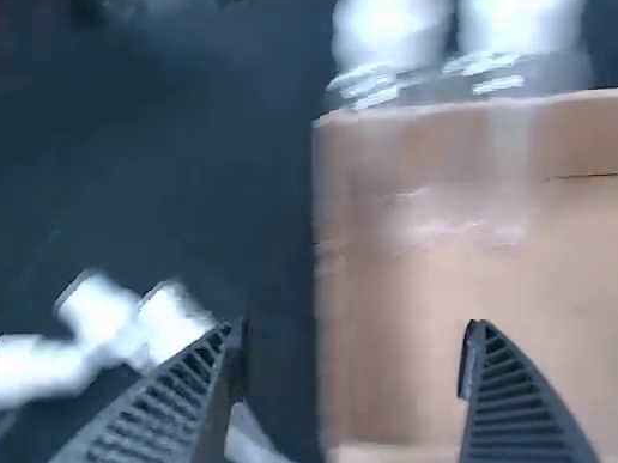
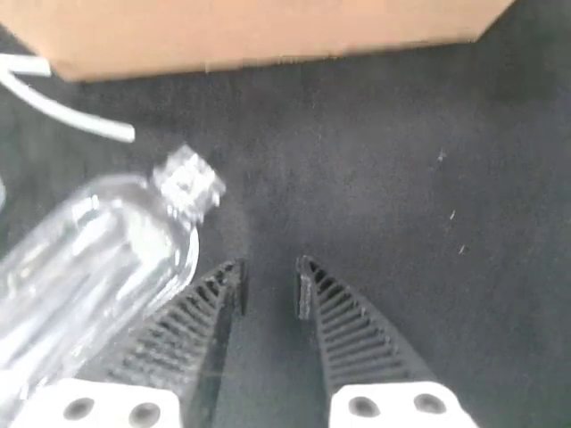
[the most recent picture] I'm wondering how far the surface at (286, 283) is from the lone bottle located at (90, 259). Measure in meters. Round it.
Roughly 0.07 metres

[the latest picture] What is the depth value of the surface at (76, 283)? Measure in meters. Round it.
Roughly 0.15 metres

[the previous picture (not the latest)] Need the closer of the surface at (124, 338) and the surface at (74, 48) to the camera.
The surface at (124, 338)

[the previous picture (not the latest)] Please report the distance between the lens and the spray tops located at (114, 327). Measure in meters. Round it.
Roughly 0.23 metres

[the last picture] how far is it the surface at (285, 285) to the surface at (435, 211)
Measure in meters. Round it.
Roughly 0.06 metres

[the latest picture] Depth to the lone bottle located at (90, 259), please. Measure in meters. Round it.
Roughly 0.15 metres

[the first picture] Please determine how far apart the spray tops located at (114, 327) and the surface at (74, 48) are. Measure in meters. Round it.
Roughly 0.19 metres

